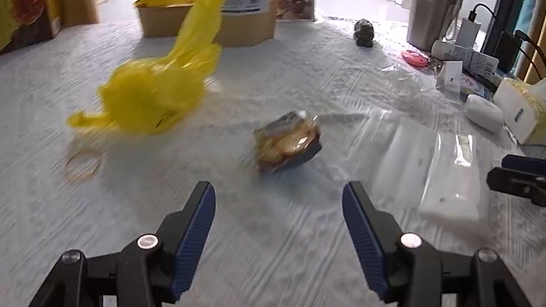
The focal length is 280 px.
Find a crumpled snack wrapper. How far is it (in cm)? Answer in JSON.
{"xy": [287, 139], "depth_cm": 21.3}
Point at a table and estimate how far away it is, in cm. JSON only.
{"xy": [281, 303], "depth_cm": 13.4}
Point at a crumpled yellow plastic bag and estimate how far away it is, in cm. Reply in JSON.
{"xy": [162, 83], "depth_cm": 20.4}
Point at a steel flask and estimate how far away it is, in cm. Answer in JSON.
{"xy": [434, 11], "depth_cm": 40.2}
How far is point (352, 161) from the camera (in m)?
0.23
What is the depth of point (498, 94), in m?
0.29
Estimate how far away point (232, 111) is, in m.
0.28
